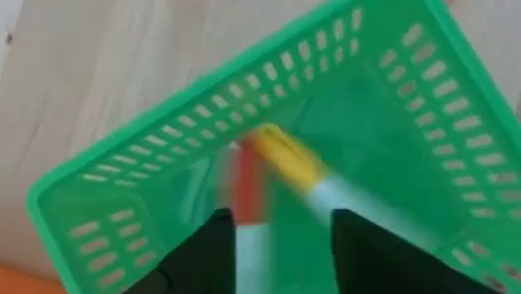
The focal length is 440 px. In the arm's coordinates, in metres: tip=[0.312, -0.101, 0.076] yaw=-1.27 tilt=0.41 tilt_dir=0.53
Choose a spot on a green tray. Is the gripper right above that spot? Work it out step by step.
Green tray: pixel (479, 177)
Going straight down, the gripper lands at: (281, 200)
Offset right in the image ≈ 0.073 m
Offset up in the image ≈ 0.011 m
Image right, in the arm's axes = (cos(yaw), sin(yaw)) = (cos(-1.27), sin(-1.27)) = (0.296, -0.955)
Image up, in the arm's axes = (-sin(yaw), cos(yaw)) = (0.955, 0.296)
Move = offset right × image right + offset up × image up = 0.073 × (0.296, -0.955) + 0.011 × (0.955, 0.296) = (0.032, -0.066) m
Goal = tip + move = (0.312, -0.101) + (0.032, -0.066) = (0.344, -0.167) m
Distance to move = √(0.032² + (-0.066)²) = 0.073 m
Lined up (within 0.02 m)? 0.073 ≥ 0.02, so no
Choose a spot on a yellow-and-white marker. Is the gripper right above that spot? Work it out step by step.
Yellow-and-white marker: pixel (310, 177)
Going straight down, the gripper lands at: (281, 200)
Offset right in the image ≈ 0.013 m
Offset up in the image ≈ 0.011 m
Image right, in the arm's axes = (cos(yaw), sin(yaw)) = (cos(-1.27), sin(-1.27)) = (0.296, -0.955)
Image up, in the arm's axes = (-sin(yaw), cos(yaw)) = (0.955, 0.296)
Move = offset right × image right + offset up × image up = 0.013 × (0.296, -0.955) + 0.011 × (0.955, 0.296) = (0.014, -0.009) m
Goal = tip + move = (0.312, -0.101) + (0.014, -0.009) = (0.326, -0.110) m
Distance to move = √(0.014² + (-0.009)²) = 0.017 m
Lined up (within 0.02 m)? 0.017 < 0.02, so yes
